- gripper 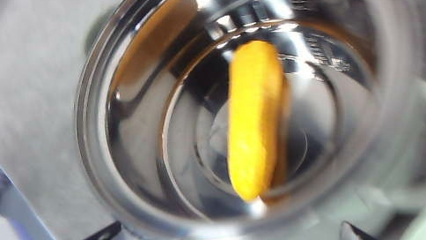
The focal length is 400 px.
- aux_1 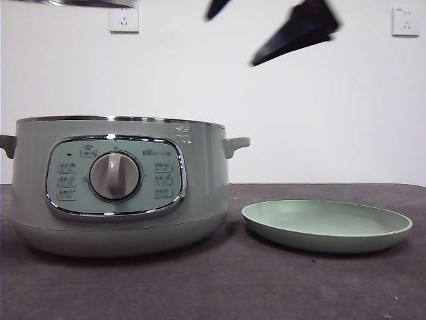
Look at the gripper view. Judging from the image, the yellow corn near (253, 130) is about 13.1 cm long.
